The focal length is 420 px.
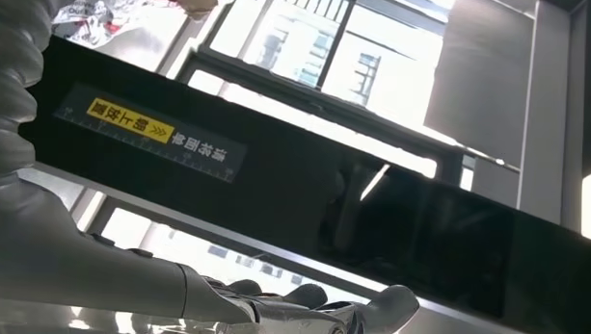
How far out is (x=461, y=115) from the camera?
129.74 inches

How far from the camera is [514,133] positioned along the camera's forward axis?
10.904 feet

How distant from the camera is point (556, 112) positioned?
11.332 ft

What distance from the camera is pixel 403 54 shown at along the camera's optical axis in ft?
11.27

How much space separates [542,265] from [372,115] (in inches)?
104.41

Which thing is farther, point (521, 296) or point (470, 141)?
point (470, 141)

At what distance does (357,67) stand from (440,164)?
99.5 cm

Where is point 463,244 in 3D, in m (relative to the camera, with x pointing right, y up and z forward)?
(0.192, -0.089, 0.462)

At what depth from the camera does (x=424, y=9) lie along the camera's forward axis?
361.4 cm

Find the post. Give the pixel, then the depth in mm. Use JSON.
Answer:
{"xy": [289, 185], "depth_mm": 447}

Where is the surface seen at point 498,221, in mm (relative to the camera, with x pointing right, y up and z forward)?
(242, -65, 481)

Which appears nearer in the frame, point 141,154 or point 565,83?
point 141,154

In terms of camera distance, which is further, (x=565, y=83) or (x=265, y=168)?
(x=565, y=83)

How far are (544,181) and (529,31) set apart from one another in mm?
1464

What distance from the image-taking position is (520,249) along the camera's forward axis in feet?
1.55

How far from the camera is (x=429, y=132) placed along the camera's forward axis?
319.2 cm

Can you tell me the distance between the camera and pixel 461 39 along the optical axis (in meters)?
3.57

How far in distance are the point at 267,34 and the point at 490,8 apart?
2080 mm
